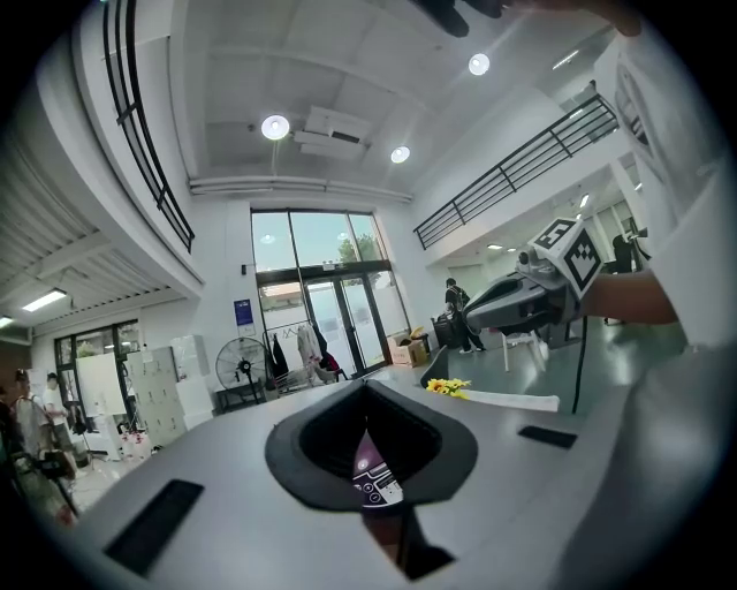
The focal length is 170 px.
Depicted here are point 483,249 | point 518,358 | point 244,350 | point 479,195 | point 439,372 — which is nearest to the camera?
point 439,372

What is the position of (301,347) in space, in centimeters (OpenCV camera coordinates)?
(-113.5, 95.2, 302.2)

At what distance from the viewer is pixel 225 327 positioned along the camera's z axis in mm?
2513

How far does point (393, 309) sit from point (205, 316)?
13.858 ft

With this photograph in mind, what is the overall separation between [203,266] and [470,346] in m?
5.567

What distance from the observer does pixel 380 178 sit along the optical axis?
185.84 inches

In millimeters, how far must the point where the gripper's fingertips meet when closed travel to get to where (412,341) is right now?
4061

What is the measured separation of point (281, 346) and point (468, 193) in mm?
5680

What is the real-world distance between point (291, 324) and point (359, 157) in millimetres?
4531

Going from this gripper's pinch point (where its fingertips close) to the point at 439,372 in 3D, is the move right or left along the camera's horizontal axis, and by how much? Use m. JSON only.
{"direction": "right", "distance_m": 0.598}

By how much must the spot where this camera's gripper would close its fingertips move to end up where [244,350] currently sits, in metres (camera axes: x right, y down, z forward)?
(-1.962, 0.861, 2.370)

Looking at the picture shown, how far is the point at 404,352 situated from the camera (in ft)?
12.198

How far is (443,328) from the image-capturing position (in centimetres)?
400.9

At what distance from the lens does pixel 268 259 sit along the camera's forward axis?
3421mm

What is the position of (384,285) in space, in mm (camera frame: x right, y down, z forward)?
(579, -290, 4753)

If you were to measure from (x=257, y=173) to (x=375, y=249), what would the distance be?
148.52 inches

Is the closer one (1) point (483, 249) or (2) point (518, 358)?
(2) point (518, 358)

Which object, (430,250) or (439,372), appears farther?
(430,250)

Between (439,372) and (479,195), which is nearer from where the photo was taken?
(439,372)

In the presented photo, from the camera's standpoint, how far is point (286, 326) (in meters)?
3.168

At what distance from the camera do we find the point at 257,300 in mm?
2929

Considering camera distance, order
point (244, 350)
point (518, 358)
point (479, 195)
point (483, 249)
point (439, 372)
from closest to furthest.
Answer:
point (439, 372) → point (518, 358) → point (244, 350) → point (479, 195) → point (483, 249)

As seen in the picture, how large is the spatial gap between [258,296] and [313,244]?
182.3 centimetres

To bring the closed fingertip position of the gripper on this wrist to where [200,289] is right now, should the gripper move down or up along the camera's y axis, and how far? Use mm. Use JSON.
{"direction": "up", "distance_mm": 159}

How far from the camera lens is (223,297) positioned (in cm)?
263.0

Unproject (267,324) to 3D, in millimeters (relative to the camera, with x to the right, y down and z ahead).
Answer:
(-1838, 555, 3090)

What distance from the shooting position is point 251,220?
3412 mm
